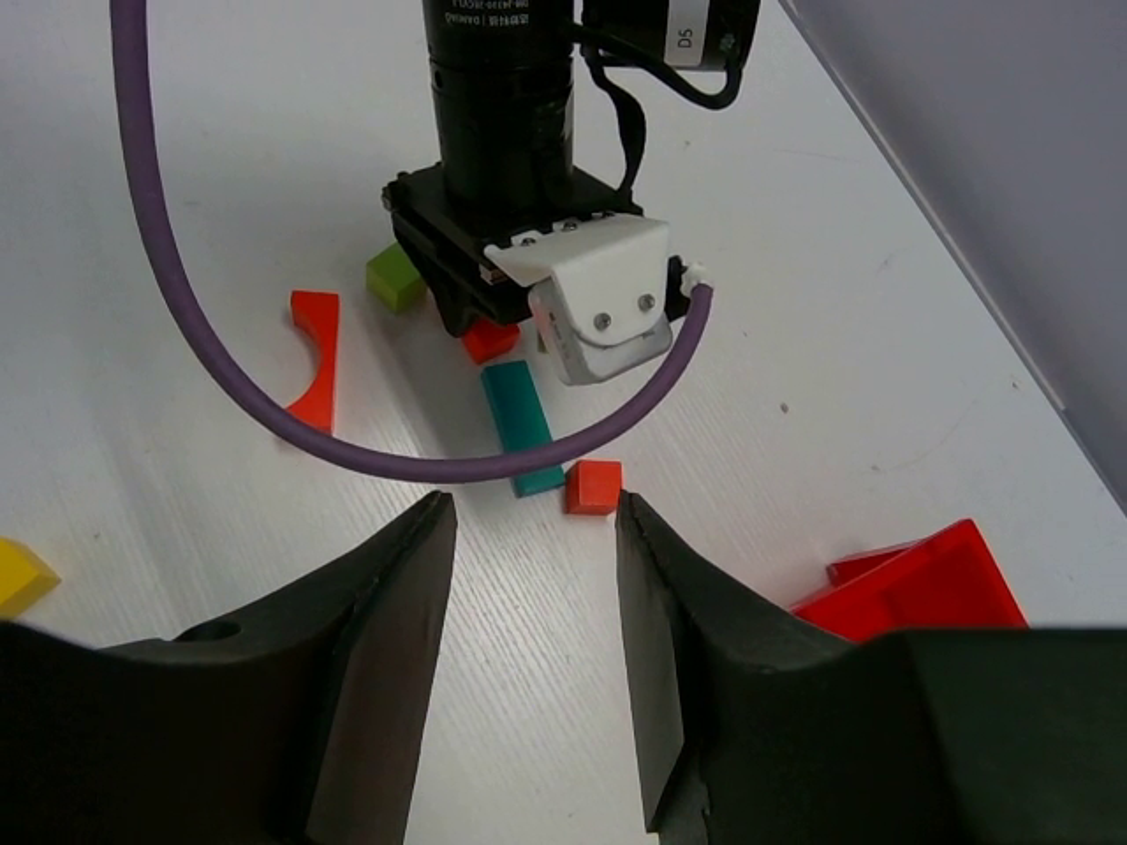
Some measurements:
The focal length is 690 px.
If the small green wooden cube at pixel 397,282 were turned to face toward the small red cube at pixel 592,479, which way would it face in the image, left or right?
right
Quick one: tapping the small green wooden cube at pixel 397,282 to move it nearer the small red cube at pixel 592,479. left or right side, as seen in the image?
left
